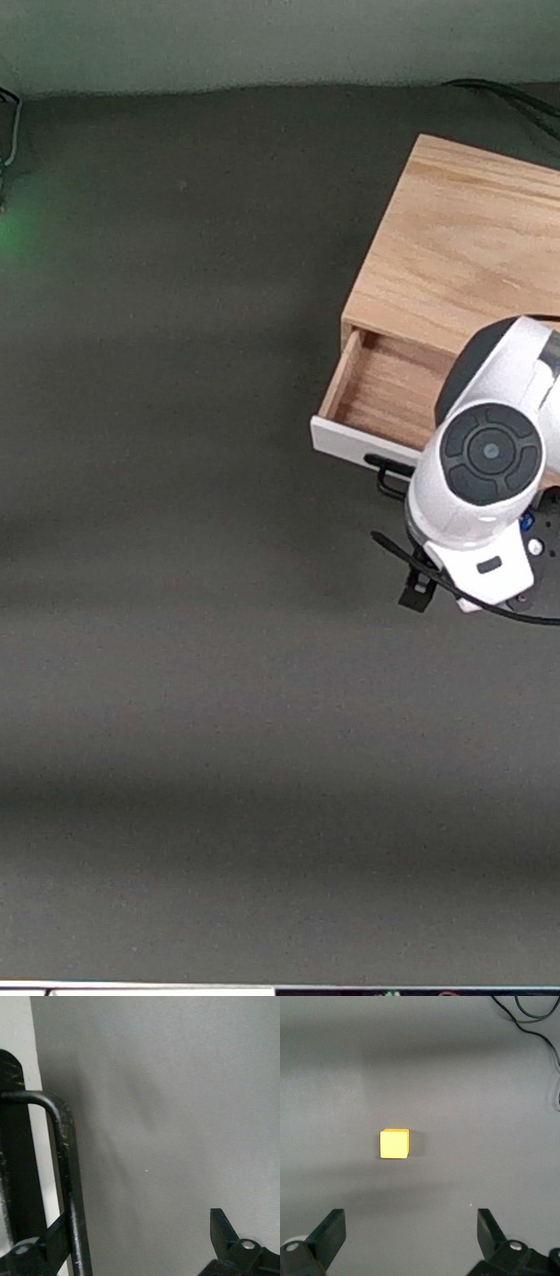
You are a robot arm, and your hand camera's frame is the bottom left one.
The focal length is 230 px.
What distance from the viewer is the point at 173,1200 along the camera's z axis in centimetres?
28.3

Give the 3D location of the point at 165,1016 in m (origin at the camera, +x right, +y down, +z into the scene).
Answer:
(0.029, -0.130, 0.246)

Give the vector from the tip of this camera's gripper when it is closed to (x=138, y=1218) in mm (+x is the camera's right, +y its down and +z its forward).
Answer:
(-6, 44, 132)

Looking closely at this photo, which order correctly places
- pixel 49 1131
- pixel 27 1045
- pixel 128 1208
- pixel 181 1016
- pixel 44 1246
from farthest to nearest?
pixel 128 1208, pixel 181 1016, pixel 49 1131, pixel 27 1045, pixel 44 1246

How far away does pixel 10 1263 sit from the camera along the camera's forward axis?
0.102 m

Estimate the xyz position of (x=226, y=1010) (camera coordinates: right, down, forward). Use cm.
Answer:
(9.2, -13.4, 23.4)

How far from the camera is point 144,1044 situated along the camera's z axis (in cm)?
25.5

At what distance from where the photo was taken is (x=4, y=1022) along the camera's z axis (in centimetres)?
14.4

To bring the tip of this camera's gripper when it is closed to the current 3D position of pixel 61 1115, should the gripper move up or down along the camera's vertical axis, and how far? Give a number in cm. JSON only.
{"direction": "up", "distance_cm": 7.4}

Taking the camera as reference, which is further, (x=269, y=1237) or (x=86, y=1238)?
(x=269, y=1237)

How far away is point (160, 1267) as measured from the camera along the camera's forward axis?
0.303m

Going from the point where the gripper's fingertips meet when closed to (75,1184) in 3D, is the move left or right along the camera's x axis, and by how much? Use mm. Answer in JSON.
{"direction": "left", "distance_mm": 39}

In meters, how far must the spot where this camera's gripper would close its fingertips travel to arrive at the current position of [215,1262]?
0.084

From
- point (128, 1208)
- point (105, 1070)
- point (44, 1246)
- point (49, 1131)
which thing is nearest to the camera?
point (44, 1246)

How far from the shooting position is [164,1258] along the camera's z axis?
0.300 meters

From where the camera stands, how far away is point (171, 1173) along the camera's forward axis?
277mm

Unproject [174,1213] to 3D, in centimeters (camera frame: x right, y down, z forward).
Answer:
(4.4, 9.9, 28.6)

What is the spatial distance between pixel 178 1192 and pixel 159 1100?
116mm

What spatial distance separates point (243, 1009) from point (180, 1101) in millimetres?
118

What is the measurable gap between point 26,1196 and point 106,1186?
0.148 m

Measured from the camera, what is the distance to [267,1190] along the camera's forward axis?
0.853ft

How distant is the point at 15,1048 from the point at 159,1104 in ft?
0.506

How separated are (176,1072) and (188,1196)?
0.151 m

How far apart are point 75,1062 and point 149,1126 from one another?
0.114 meters

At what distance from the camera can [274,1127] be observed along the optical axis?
24.6cm

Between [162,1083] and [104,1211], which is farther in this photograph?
[104,1211]

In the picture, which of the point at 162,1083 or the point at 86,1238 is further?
the point at 162,1083
